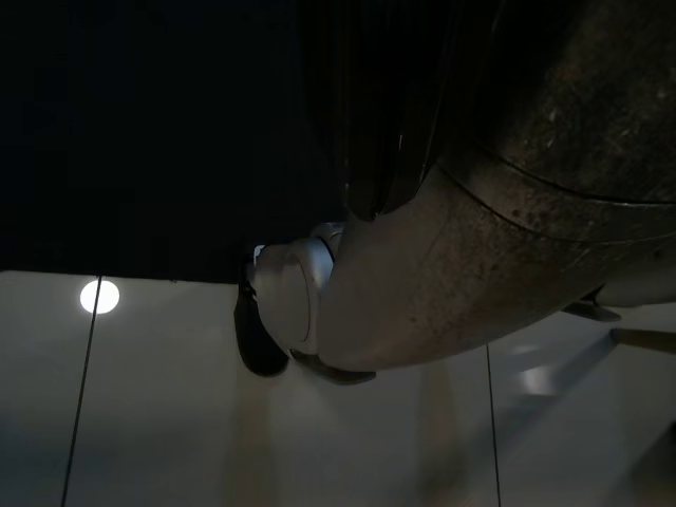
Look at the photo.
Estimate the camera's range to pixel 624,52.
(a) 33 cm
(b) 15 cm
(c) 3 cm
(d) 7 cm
(d)
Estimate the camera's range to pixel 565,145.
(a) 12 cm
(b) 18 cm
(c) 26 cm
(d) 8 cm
(d)
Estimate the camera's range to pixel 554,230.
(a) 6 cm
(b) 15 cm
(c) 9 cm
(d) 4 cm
(c)
